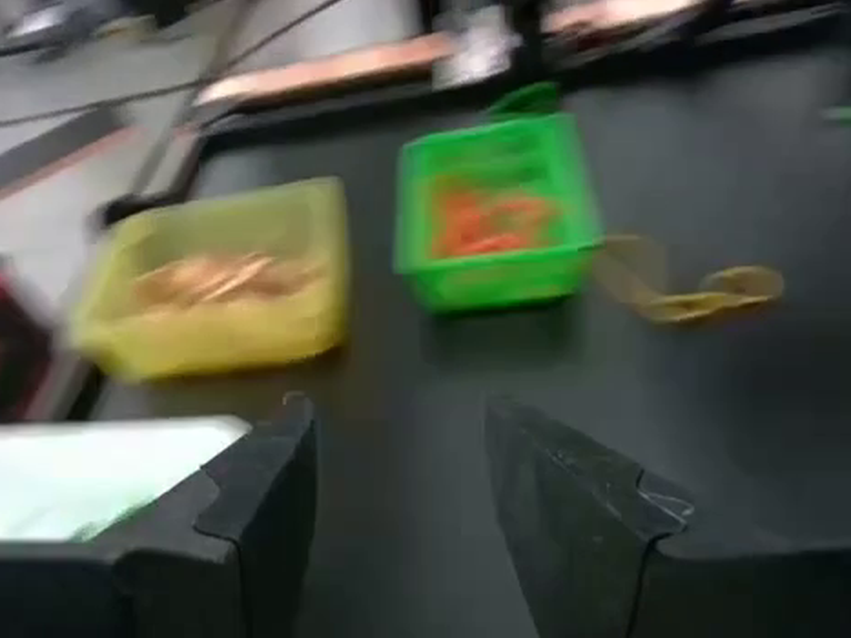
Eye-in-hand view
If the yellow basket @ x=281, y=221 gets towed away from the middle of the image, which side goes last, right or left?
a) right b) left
a)
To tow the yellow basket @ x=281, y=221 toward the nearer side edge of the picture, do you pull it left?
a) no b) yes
b)
